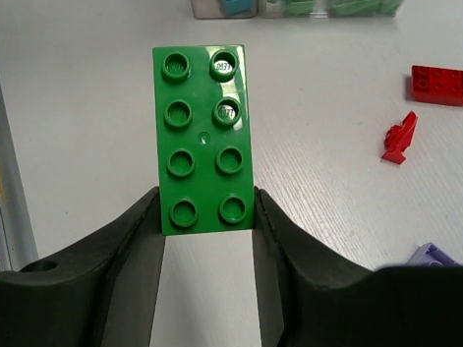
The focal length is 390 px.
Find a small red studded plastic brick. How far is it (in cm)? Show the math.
Pixel: (454, 87)
Opposite edges: (443, 104), (447, 68)
Apparent size = sqrt((447 - 443)^2 + (104 - 68)^2) = 36 px
Actual size ≈ 3.6 cm
Depth = focal length * actual size / apparent size = 390 * 3.6 / 36 = 39.0 cm
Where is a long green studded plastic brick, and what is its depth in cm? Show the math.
Pixel: (202, 127)
Opposite edges: (198, 46), (209, 232)
Apparent size = sqrt((209 - 198)^2 + (232 - 46)^2) = 186 px
Actual size ≈ 6.3 cm
Depth = focal length * actual size / apparent size = 390 * 6.3 / 186 = 13.2 cm
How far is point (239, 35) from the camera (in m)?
0.441
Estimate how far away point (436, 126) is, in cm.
38.5
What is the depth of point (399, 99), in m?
0.399
